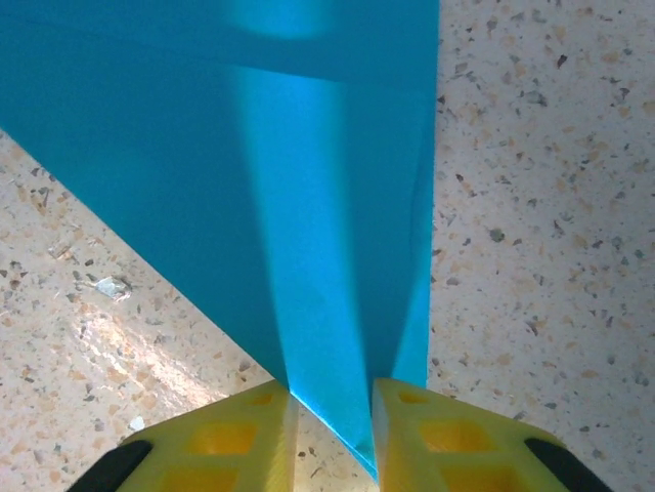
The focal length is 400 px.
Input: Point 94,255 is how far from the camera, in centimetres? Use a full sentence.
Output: Point 94,255 appears at a camera distance of 10.1 cm.
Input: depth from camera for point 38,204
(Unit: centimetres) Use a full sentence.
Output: From the viewpoint of this photo, point 38,204 is 10.2 cm away.
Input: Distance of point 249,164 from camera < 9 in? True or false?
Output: true
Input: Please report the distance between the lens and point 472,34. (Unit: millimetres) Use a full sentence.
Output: In this image, the depth of point 472,34 is roughly 103 mm.
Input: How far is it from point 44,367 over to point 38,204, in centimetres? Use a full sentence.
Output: Between point 44,367 and point 38,204, the distance is 4.1 cm.
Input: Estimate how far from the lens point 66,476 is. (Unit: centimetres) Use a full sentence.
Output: Point 66,476 has a depth from the camera of 9.9 cm.
